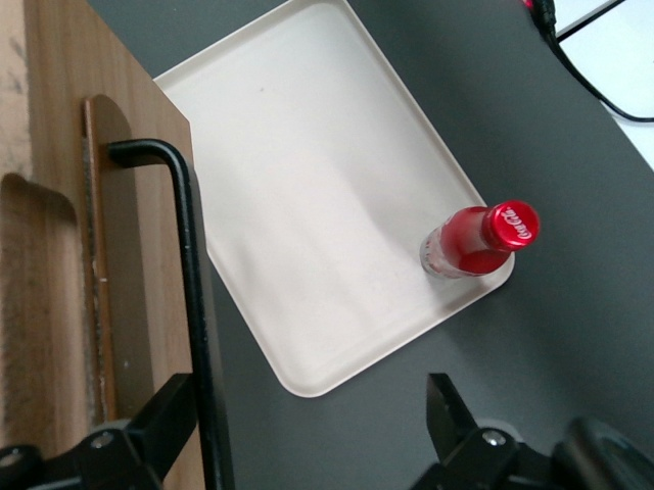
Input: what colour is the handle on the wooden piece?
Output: the handle is black.
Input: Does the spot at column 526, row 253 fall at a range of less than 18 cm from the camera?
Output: No.
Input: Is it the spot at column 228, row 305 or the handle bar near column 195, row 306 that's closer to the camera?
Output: The handle bar near column 195, row 306.
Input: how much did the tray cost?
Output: i can't tell its price from the photo.
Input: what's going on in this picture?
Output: a small bottle with a red cap sits at the corner of a pale tray on a dark grey surface, with a wooden piece with a black handle on the left and black gripper parts at the bottom.
